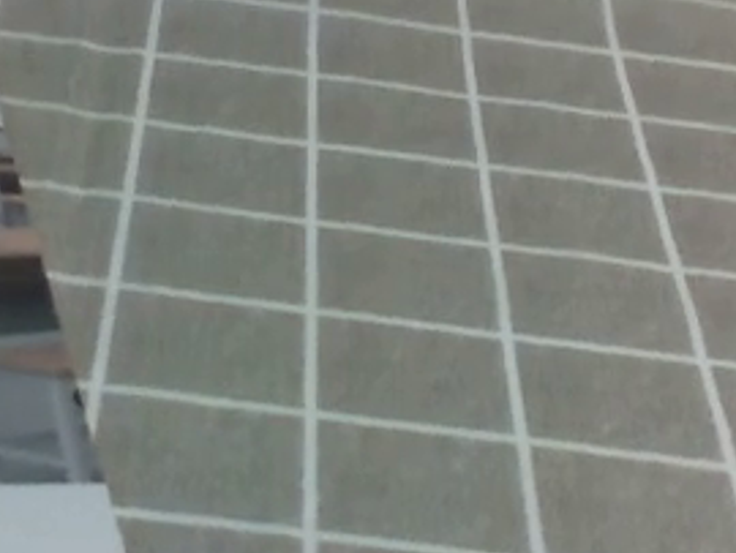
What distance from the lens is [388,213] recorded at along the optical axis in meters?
0.45

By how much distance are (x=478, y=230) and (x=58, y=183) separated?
112 millimetres

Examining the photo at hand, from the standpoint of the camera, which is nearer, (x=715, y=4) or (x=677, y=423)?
(x=677, y=423)

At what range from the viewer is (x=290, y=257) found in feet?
1.38

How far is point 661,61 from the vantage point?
0.54m

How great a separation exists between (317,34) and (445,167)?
73mm

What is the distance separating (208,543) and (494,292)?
12.3cm

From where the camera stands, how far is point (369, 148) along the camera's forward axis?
18.48 inches

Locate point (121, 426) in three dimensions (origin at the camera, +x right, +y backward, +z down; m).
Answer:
(-0.054, -0.357, 0.033)

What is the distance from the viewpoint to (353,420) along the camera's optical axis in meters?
0.38

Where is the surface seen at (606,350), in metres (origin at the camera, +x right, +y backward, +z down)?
(0.059, -0.417, 0.018)

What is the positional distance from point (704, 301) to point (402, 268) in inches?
3.17

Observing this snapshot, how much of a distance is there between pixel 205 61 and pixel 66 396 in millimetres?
160

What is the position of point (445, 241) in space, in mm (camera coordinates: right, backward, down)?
(20, -441, -9)

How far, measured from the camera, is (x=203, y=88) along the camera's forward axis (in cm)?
47.6

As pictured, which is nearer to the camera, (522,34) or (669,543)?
(669,543)

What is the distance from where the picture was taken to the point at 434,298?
0.42m

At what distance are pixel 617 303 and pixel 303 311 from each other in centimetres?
8.5

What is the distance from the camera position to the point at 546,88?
51.6 cm

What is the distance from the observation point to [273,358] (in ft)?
1.27

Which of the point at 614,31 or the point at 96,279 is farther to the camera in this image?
the point at 614,31
